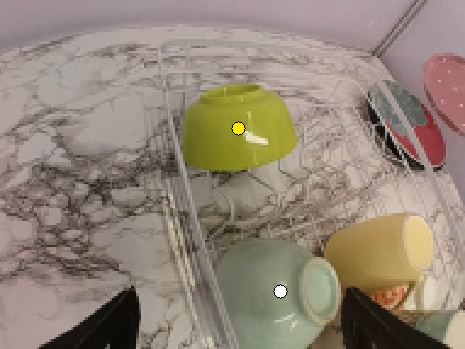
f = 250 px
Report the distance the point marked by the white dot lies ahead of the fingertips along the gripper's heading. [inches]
1.8
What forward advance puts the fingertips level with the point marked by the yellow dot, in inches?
4.9
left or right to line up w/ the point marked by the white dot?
right
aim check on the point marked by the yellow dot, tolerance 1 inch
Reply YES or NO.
NO
